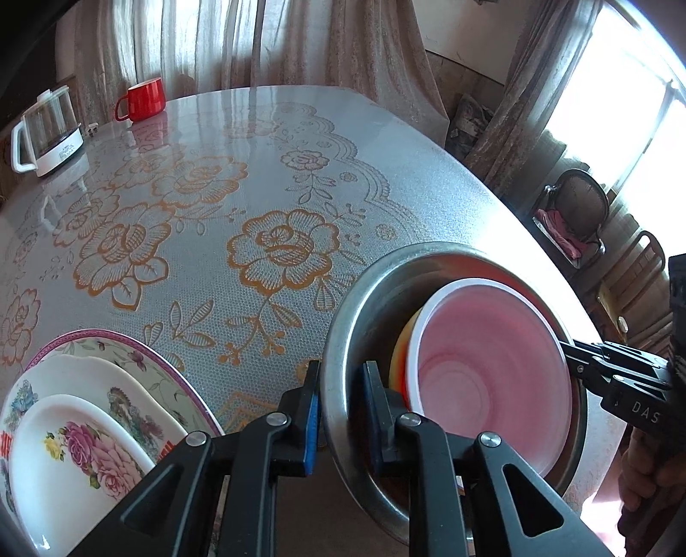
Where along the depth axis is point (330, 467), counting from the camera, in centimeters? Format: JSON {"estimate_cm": 12.2}
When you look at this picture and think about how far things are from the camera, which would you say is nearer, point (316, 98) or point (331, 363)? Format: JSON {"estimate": "point (331, 363)"}
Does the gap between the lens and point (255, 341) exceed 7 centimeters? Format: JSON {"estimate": true}
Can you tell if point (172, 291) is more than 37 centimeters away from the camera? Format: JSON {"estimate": false}
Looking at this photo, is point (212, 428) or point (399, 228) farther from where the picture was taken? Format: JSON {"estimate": "point (399, 228)"}
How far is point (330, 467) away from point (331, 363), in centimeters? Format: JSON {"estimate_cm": 6.9}
